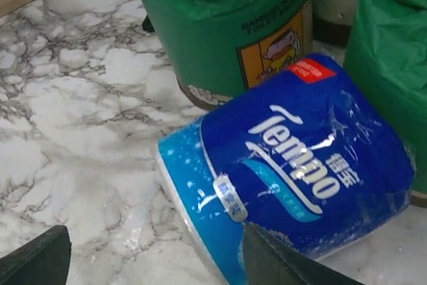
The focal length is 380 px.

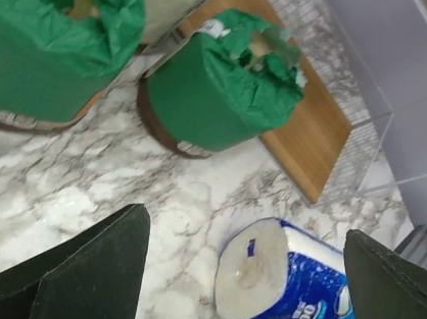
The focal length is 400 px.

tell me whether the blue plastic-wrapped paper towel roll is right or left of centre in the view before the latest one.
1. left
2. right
2
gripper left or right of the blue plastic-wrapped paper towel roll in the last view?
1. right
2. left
2
